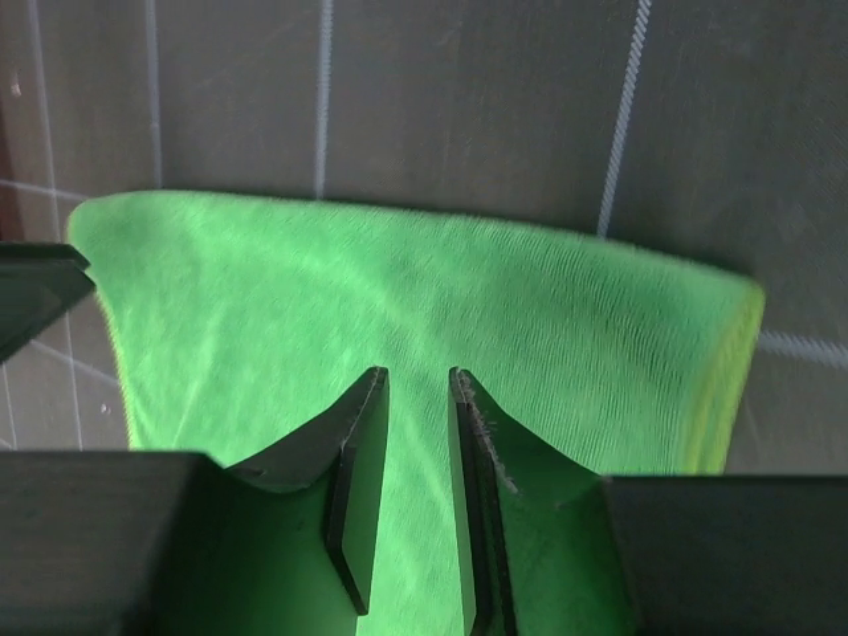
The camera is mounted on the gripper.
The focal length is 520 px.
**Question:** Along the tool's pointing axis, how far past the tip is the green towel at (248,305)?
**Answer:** 74 mm

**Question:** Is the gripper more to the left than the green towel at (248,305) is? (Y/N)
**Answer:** N

